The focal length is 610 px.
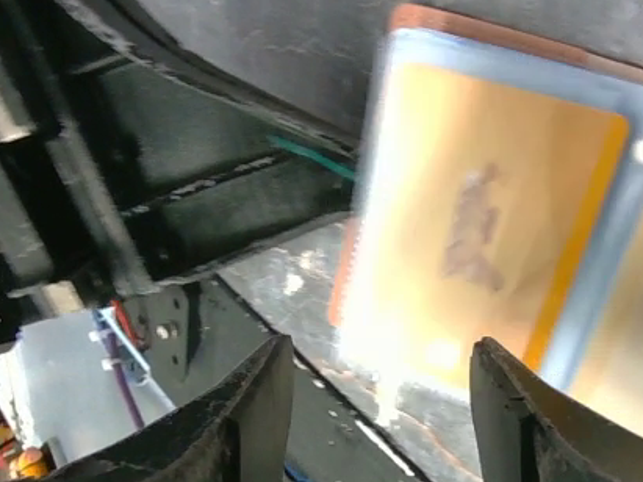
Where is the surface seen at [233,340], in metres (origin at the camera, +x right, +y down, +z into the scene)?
(-0.043, 0.050, 0.312)

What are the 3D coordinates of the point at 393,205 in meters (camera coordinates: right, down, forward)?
(0.021, -0.010, 0.174)

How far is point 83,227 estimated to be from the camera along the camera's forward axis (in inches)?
7.03

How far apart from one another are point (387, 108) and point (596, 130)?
56 mm

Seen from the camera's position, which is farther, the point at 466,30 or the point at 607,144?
the point at 466,30

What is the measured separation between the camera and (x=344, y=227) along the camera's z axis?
0.224 meters

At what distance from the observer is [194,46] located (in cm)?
27.3

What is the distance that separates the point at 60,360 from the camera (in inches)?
22.88

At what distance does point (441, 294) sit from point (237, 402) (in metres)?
0.084

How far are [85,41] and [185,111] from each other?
1.17 inches

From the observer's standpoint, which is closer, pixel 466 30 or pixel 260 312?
pixel 466 30

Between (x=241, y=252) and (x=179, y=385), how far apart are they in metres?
0.213

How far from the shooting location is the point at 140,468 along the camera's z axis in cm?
7.6

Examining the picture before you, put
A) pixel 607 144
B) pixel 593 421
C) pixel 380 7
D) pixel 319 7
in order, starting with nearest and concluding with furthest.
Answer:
pixel 593 421 < pixel 607 144 < pixel 380 7 < pixel 319 7

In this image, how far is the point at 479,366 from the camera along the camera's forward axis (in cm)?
12.6

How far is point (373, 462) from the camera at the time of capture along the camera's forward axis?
9.63 inches

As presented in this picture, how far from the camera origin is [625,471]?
66 mm

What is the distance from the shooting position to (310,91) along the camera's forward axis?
22.0 centimetres

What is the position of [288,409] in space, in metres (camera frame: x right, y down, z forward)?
(-0.007, 0.038, 0.139)

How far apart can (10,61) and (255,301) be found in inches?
6.14

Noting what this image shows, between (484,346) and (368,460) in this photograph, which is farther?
(368,460)

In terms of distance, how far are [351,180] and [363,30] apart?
49 mm

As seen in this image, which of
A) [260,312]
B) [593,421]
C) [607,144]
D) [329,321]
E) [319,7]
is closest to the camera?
[593,421]
